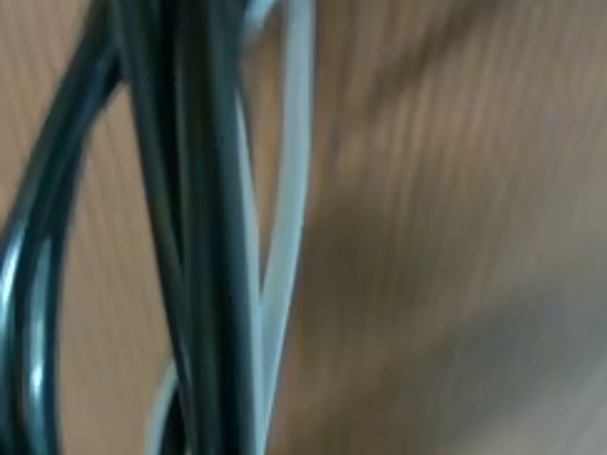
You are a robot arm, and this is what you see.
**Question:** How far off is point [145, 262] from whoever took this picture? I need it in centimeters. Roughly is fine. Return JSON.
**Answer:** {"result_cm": 28}

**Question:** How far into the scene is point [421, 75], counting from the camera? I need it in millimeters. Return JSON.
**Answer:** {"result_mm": 258}

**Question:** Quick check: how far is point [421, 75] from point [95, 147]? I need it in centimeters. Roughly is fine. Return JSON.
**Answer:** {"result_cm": 10}

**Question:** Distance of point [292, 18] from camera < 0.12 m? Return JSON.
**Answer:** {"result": false}

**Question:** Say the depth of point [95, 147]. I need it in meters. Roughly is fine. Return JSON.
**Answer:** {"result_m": 0.24}

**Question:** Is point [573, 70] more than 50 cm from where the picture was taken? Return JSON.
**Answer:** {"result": false}

